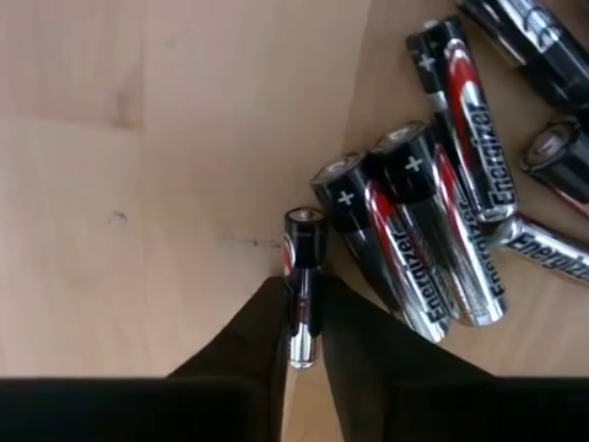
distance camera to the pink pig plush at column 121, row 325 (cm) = not in the image
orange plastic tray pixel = no orange plastic tray in this image
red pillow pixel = not found
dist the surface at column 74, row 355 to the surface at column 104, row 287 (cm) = 2.6
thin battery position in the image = column 301, row 289
